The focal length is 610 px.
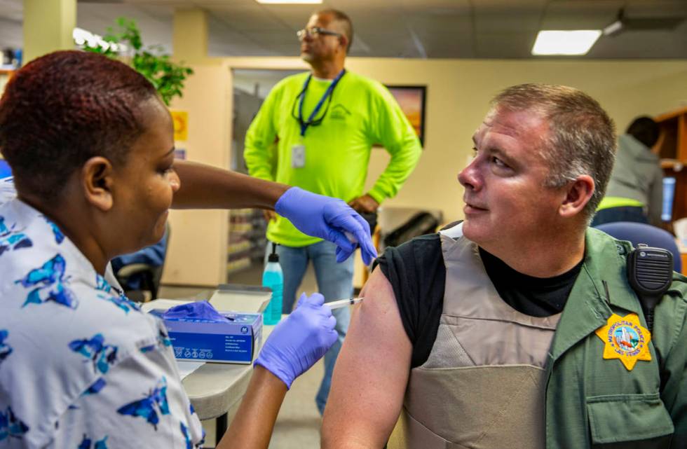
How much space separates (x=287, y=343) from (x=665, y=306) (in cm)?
74

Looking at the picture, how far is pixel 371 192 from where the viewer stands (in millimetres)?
2979

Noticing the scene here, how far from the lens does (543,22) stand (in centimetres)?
689

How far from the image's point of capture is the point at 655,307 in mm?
1188

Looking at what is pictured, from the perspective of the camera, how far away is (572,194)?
3.97 feet

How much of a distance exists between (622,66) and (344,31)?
473 cm

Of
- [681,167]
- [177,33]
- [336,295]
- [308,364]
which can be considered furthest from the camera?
[177,33]

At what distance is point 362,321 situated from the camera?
48.9 inches

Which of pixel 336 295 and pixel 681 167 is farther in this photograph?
pixel 681 167

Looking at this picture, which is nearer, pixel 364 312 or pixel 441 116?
pixel 364 312

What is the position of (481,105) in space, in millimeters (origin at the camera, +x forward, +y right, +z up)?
(6789, 1543, 1328)

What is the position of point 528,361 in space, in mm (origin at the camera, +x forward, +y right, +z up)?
(1160, 353, -262)

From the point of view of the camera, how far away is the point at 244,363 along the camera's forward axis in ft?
4.43

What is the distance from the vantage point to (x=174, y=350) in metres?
1.34

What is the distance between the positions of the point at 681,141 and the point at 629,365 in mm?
5240

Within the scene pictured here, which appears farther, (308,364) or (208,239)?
(208,239)

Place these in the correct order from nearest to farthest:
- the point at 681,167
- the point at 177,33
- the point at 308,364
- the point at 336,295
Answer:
1. the point at 308,364
2. the point at 336,295
3. the point at 681,167
4. the point at 177,33

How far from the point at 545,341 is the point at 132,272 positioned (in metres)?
2.43

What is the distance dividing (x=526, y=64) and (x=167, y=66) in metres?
4.08

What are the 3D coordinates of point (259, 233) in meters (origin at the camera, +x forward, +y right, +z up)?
(8.29, -1.14, -0.12)

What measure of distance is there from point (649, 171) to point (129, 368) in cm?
463

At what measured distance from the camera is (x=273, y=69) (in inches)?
259

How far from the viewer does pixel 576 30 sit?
22.3 feet
